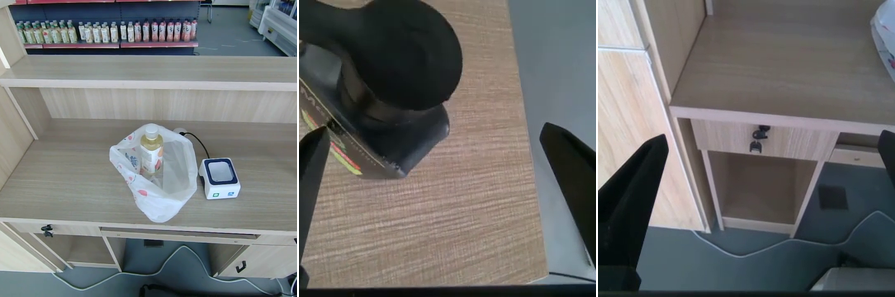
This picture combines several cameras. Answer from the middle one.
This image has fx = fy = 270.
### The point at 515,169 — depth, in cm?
24.8

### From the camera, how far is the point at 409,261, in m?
0.191

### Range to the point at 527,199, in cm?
25.1

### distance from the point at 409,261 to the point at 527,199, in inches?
4.7

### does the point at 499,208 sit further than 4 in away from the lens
Yes

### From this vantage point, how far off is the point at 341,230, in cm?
17.1

